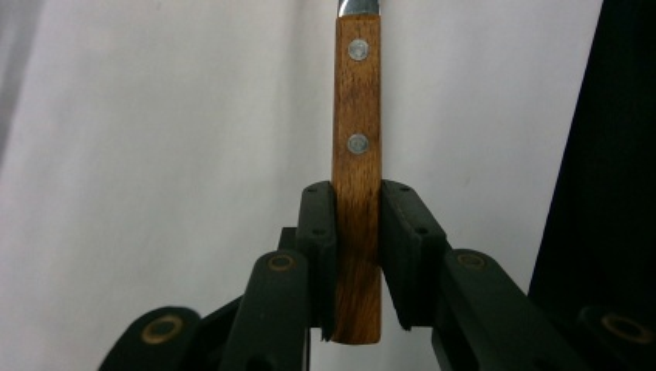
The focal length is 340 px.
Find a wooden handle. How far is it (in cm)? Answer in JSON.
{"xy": [356, 167], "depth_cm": 8.7}
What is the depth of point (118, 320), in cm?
13.0
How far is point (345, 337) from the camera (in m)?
0.086
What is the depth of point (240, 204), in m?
0.132
